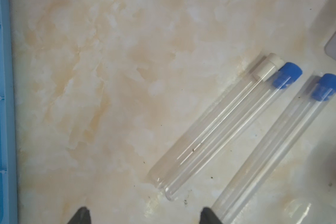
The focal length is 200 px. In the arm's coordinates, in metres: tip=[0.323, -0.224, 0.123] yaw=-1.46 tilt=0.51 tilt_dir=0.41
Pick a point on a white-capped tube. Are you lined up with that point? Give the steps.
White-capped tube: pixel (213, 124)
Going straight down, the gripper lands at: (158, 160)
Gap right in the image ≈ 0.054 m
Gap up in the image ≈ 0.034 m
Image right, in the arm's axes = (cos(yaw), sin(yaw)) = (cos(-1.46), sin(-1.46)) = (0.111, -0.994)
Image up, in the arm's axes = (-sin(yaw), cos(yaw)) = (0.994, 0.111)
Move = gap right · image right + gap up · image up = 0.054 · (0.111, -0.994) + 0.034 · (0.994, 0.111) = (0.040, -0.050) m
Target = tip + move = (0.323, -0.224) + (0.040, -0.050) = (0.363, -0.274) m
Distance to move = √(0.040² + (-0.050)²) = 0.064 m
Lined up (within 0.02 m)? 0.064 ≥ 0.02, so no
